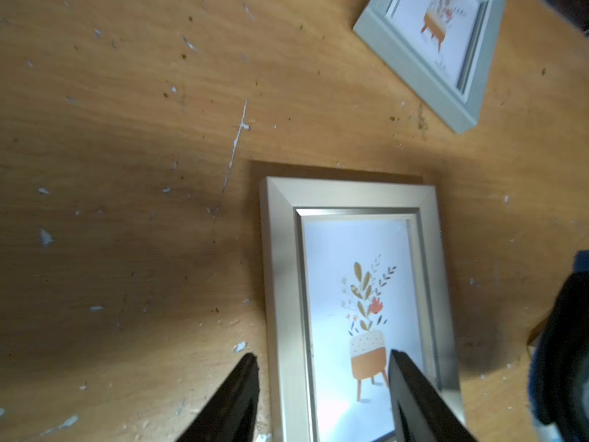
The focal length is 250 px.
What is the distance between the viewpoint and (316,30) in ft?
0.653

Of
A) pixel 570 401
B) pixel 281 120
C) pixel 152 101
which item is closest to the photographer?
pixel 570 401

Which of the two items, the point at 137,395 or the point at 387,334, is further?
the point at 387,334

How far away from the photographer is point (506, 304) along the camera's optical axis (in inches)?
9.53

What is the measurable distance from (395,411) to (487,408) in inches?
8.89

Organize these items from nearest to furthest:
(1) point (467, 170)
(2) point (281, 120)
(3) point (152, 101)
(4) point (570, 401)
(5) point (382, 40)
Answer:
(4) point (570, 401), (3) point (152, 101), (2) point (281, 120), (5) point (382, 40), (1) point (467, 170)

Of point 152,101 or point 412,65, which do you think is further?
point 412,65

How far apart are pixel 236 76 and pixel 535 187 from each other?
37.1cm

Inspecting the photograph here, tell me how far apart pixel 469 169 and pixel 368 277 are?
0.564ft

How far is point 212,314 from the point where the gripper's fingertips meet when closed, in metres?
0.078

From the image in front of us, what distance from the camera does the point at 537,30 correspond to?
0.351m

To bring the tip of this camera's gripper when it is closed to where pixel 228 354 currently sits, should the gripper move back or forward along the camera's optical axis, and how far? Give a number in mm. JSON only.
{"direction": "forward", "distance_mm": 55}

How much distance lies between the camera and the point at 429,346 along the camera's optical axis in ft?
0.614

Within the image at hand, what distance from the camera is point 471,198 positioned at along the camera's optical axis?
24.1cm

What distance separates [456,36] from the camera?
0.246 metres

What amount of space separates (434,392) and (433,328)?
0.147 meters

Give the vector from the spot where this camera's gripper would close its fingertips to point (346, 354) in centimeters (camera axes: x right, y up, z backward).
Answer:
(2.8, -3.7, -7.6)

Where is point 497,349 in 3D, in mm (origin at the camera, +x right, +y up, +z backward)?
(206, -122, -230)

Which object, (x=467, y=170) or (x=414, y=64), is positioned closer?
(x=414, y=64)

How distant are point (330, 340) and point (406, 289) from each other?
0.247ft

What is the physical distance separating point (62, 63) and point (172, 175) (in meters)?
0.071

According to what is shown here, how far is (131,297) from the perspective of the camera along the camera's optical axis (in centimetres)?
13.7

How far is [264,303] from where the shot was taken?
6.33 inches

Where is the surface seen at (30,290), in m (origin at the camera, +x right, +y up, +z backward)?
(-0.120, -0.030, -0.125)

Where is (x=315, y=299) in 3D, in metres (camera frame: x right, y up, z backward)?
(0.015, -0.050, -0.167)

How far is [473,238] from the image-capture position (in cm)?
23.5

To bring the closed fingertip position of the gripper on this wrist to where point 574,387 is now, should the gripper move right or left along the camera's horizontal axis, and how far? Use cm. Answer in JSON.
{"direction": "right", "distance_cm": 11.5}
